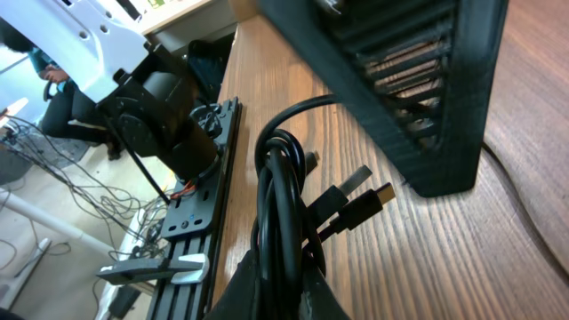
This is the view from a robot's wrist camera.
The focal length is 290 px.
In terms of distance from the camera, does point x=144, y=16 exceed point x=375, y=46?
Yes.
Note to self: check how much farther point x=34, y=295 is from the camera than point x=117, y=81. (in centimeters) Just the number.
150
Depth to point x=310, y=295, please. (in centimeters) Just the number.
6
Out of point x=460, y=46 and point x=435, y=268, which one is the farther away?
point x=435, y=268
If you stretched a string from point x=375, y=46 straight to point x=34, y=295, how long would it be, in centimeters? Just the number.
242
